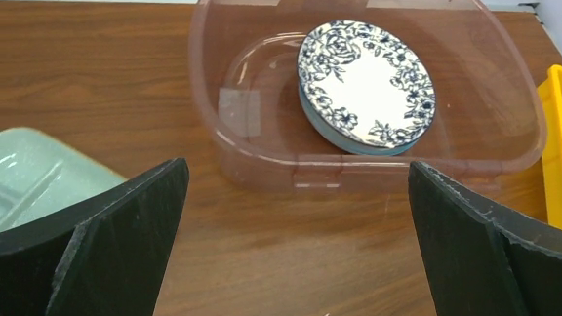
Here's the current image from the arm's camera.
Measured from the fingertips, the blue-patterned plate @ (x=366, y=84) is 42 cm away.
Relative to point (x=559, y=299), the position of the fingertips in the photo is higher.
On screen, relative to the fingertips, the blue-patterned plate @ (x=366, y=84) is higher.
